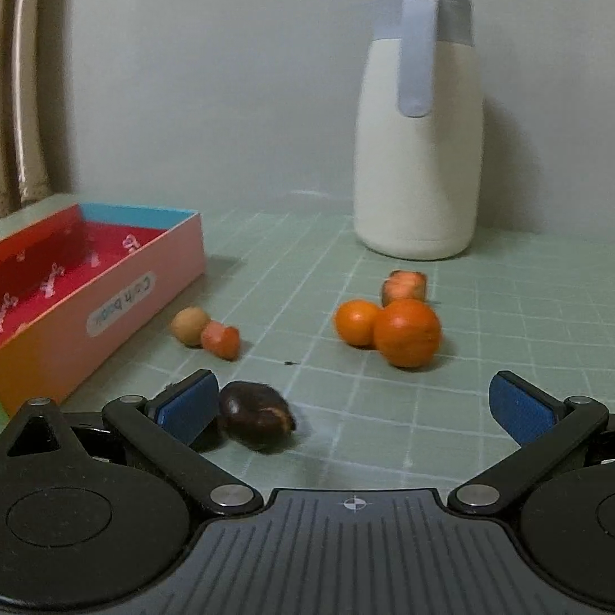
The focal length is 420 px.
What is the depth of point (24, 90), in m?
0.54
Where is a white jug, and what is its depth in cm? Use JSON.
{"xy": [419, 129], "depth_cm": 34.6}
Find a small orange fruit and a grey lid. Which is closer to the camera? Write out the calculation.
Small orange fruit: at (354, 320), depth: about 26.8 cm
Grey lid: at (454, 8), depth: about 31.4 cm
Depths: 26.8 < 31.4
Answer: small orange fruit
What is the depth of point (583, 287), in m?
0.36
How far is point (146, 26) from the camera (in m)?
0.53
